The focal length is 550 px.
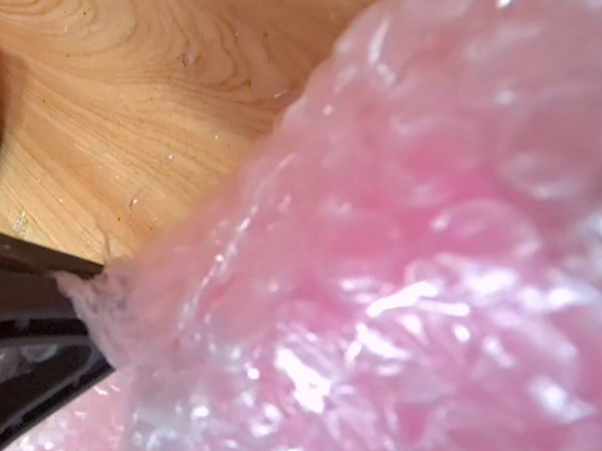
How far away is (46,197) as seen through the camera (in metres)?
0.26

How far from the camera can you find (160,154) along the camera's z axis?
0.733 feet

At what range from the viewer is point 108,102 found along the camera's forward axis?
0.24 m

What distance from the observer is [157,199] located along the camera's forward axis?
22.0 centimetres

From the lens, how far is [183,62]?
22.5 centimetres

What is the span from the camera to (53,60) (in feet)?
0.90

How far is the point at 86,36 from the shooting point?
261mm

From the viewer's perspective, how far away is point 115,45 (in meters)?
0.25

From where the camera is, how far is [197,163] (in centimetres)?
21.2
